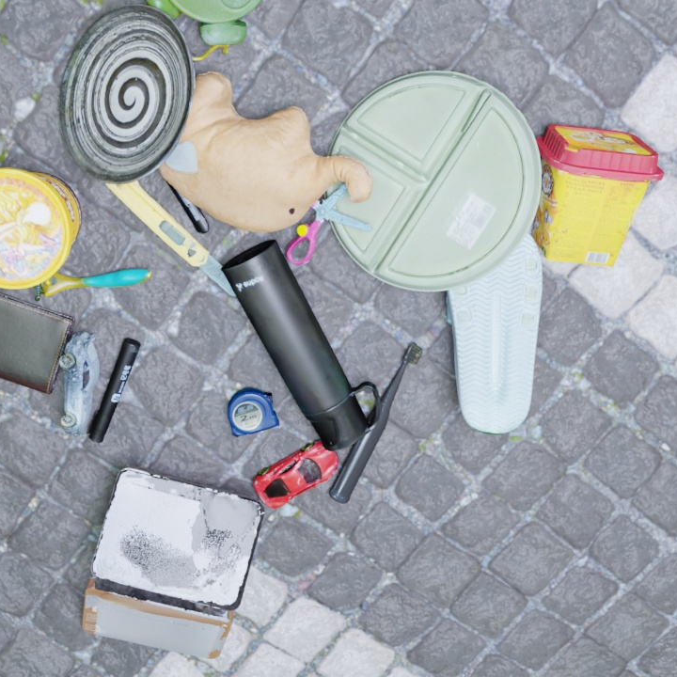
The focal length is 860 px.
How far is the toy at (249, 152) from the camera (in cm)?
89.0
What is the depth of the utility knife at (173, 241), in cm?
95.2
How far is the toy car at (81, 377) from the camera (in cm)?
97.6
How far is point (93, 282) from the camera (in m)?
0.941
